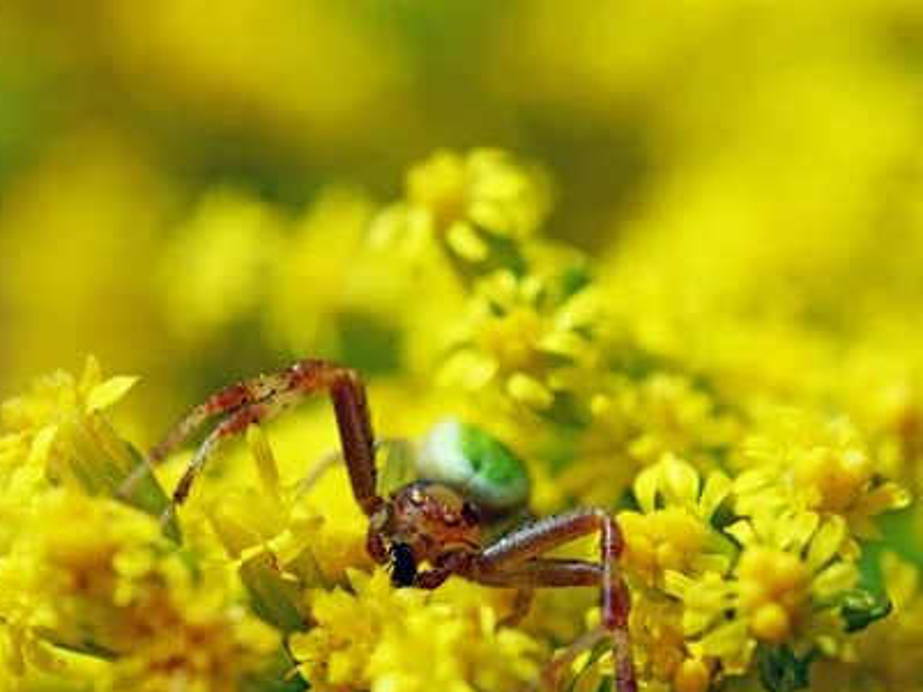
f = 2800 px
(1) Give the depth of the yellow flower at (413,656) relative to the camera.
Solution: Approximately 0.068 metres.
